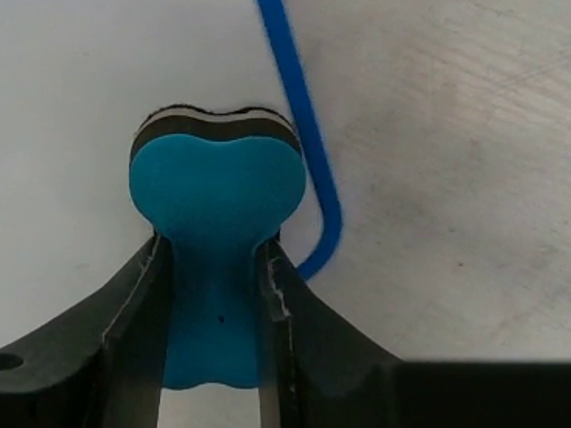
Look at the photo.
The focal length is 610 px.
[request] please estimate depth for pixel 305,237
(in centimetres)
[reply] 18.0 centimetres.
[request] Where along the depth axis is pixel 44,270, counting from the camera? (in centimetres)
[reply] 20.7 centimetres.
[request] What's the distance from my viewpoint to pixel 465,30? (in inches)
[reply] 6.5 inches.
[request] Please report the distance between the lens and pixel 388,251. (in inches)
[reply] 6.9 inches.
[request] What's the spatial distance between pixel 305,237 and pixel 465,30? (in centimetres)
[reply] 7.2 centimetres.
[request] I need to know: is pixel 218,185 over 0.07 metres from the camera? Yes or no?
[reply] Yes.
